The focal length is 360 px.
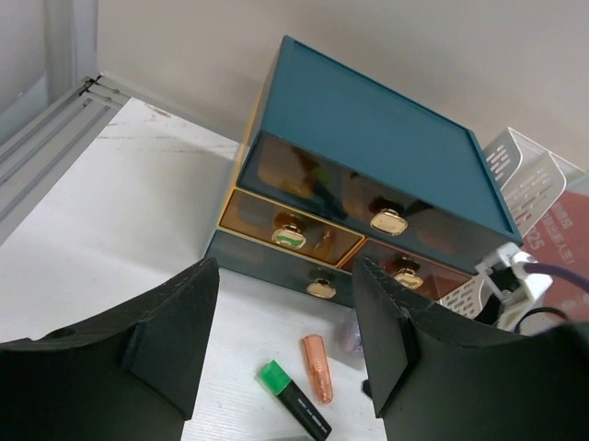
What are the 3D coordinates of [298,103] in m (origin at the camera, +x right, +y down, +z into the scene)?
(0.002, -0.131, 0.385)

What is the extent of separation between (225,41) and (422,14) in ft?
1.006

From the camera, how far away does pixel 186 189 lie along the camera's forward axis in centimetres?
55.0

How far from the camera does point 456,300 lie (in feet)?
1.963

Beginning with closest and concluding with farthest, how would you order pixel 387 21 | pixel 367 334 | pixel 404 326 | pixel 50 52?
1. pixel 404 326
2. pixel 367 334
3. pixel 387 21
4. pixel 50 52

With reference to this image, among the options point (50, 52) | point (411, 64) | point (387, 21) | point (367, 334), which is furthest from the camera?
point (50, 52)

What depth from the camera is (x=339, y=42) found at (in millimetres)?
562

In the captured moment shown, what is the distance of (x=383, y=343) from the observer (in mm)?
95

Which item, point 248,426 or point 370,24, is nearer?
point 248,426

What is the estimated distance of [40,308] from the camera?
0.372 metres

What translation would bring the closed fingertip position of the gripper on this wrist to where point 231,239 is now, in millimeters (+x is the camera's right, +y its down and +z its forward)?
(-74, 0, 289)

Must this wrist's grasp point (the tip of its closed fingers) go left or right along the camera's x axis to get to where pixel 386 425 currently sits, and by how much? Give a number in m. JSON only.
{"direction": "right", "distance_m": 0.029}

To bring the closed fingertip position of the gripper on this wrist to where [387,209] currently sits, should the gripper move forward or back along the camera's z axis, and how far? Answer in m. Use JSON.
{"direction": "forward", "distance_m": 0.232}

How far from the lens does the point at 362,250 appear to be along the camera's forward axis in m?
0.436

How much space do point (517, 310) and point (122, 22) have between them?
2.200 ft

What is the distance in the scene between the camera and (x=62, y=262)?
0.409 m

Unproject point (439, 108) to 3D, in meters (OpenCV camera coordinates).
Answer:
(0.247, -0.204, 0.623)

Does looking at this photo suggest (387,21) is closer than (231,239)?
No

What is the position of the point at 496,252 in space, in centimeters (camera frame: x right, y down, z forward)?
(15.0, 2.0, 26.9)

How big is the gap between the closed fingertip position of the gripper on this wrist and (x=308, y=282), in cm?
35.3

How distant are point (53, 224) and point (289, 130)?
31.3 cm

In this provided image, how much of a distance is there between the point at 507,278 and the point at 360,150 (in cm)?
18.8

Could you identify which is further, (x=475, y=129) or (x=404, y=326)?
(x=475, y=129)

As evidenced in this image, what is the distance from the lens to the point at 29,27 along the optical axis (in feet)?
1.811

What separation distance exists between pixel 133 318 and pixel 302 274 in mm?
405

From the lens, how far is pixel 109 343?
0.065 m

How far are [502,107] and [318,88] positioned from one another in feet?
1.221
